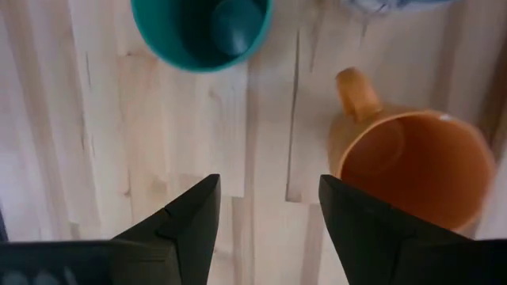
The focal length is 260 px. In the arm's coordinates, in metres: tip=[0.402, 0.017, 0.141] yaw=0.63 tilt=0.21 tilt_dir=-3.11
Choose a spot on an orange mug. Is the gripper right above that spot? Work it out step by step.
Orange mug: pixel (412, 168)
Spot straight below the gripper: (289, 125)
Gap right in the image ≈ 0.102 m
Gap up in the image ≈ -0.026 m
Image right, in the arm's axes = (cos(yaw), sin(yaw)) = (cos(0.63), sin(0.63)) = (0.808, 0.589)
Image up, in the arm's axes = (-sin(yaw), cos(yaw)) = (-0.589, 0.808)
Move = gap right × image right + gap up × image up = 0.102 × (0.808, 0.589) + (-0.026) × (-0.589, 0.808) = (0.098, 0.039) m
Target = tip + move = (0.402, 0.017) + (0.098, 0.039) = (0.500, 0.056) m
Length of the move = √(0.098² + 0.039²) = 0.105 m
Lined up (within 0.02 m)? 0.105 ≥ 0.02, so no
